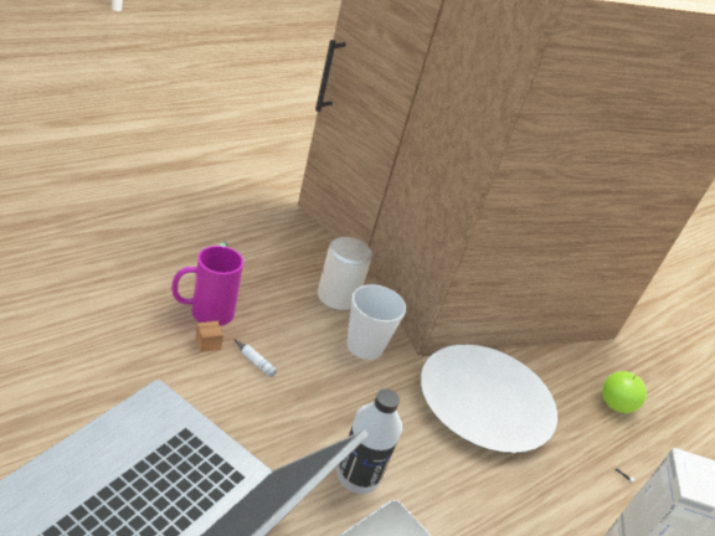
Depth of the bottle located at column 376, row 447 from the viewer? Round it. About 93 cm.
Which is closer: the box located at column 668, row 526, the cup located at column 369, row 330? The box.
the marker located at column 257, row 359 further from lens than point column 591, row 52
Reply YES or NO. YES.
